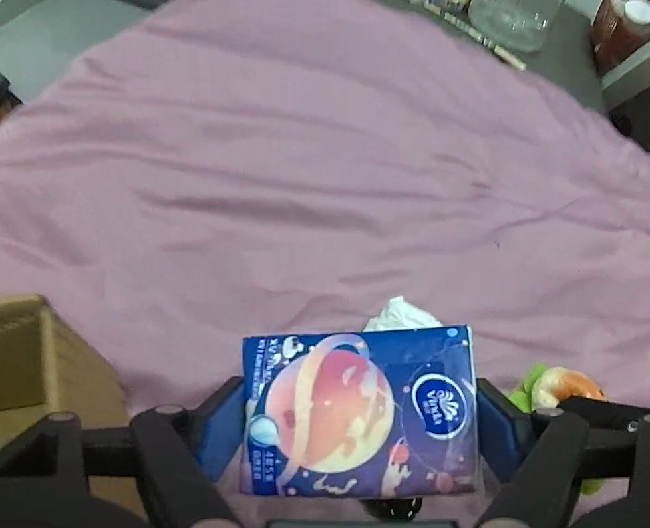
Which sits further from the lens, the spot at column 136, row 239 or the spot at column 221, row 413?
That would be the spot at column 136, row 239.
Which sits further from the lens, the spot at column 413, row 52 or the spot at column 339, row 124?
That would be the spot at column 413, row 52.
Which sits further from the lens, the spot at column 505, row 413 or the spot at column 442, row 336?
That would be the spot at column 442, row 336.
